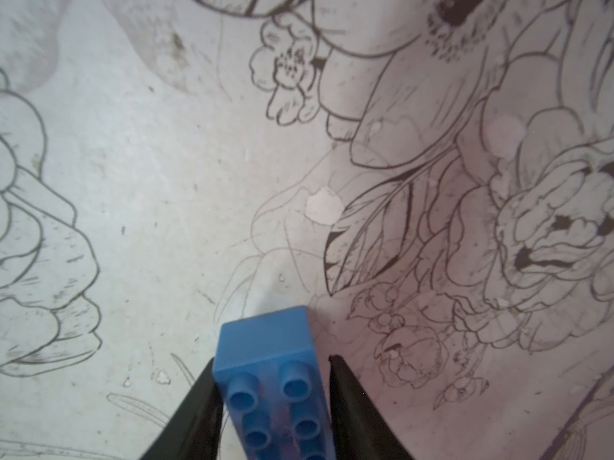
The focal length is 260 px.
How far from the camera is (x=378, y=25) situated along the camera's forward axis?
0.226 feet

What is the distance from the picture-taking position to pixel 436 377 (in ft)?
0.385

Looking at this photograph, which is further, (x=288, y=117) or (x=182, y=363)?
(x=182, y=363)

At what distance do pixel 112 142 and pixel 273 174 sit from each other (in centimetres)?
4.6

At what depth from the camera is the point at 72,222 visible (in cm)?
7.1

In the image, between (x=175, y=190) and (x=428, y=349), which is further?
(x=428, y=349)

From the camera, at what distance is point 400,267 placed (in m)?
0.095

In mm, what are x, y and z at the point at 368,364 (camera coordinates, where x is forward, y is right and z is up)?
(109, 24, -51)

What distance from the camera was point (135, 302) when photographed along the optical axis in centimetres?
8.4

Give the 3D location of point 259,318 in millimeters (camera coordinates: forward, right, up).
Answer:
(92, -17, -29)

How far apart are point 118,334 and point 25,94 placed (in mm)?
74

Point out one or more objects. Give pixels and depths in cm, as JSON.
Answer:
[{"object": "blue lego brick", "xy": [265, 342], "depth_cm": 8.3}]

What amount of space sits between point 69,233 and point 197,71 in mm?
61

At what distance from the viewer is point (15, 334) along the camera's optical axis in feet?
0.264

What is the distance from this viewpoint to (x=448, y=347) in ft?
0.368

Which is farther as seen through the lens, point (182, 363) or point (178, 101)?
point (182, 363)

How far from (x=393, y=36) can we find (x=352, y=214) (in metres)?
0.046

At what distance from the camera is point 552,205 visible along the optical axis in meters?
0.096
